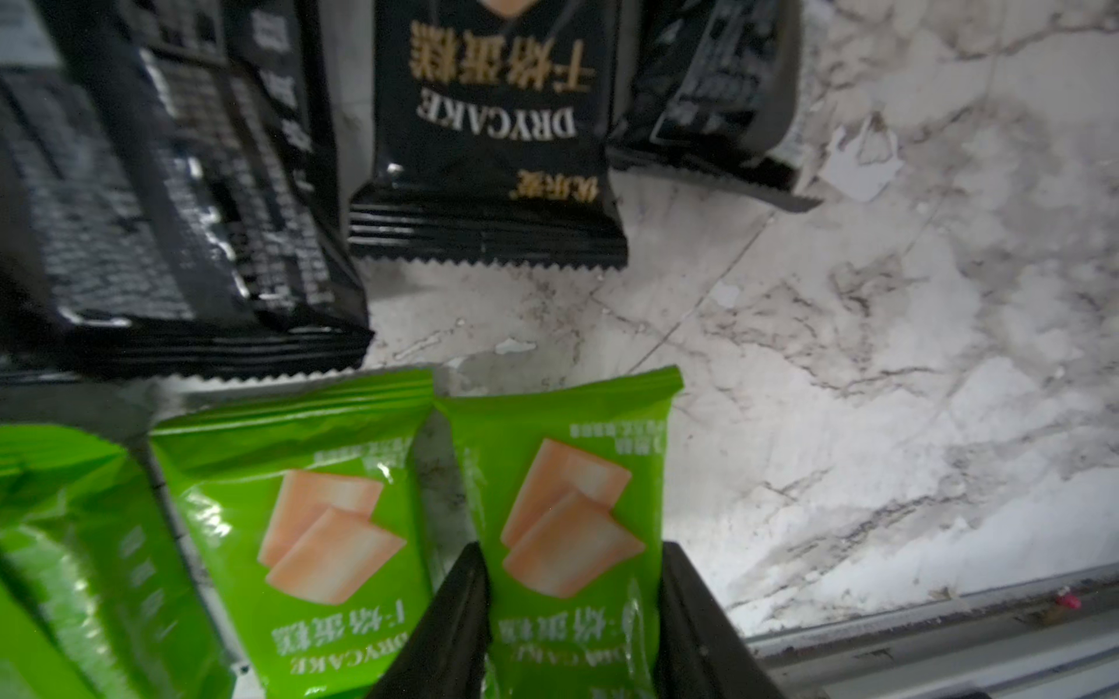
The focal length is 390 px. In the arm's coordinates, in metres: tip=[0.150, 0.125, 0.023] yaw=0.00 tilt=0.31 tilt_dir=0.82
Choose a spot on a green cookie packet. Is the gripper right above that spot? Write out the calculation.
Green cookie packet: at (99, 593)
Going straight down, the gripper lands at: (565, 570)
Error right in the image ≈ -0.093 m
Error up in the image ≈ 0.009 m (measured parallel to the ground, though from here the point appears below the landing spot)
Image right, in the arm's axes = (cos(yaw), sin(yaw)) = (cos(0.00), sin(0.00)) = (1.000, 0.000)
Image up, in the arm's axes = (-sin(yaw), cos(yaw)) = (0.000, 1.000)
Move = error right * image right + error up * image up = -0.093 * (1.000, 0.000) + 0.009 * (0.000, 1.000) = (-0.093, 0.009) m
New position = tip + move = (0.150, 0.125) + (-0.093, 0.009) = (0.057, 0.134) m
Distance to move = sqrt((-0.093)^2 + 0.009^2) = 0.093 m
Lined up (within 0.02 m)? 0.093 >= 0.02, so no
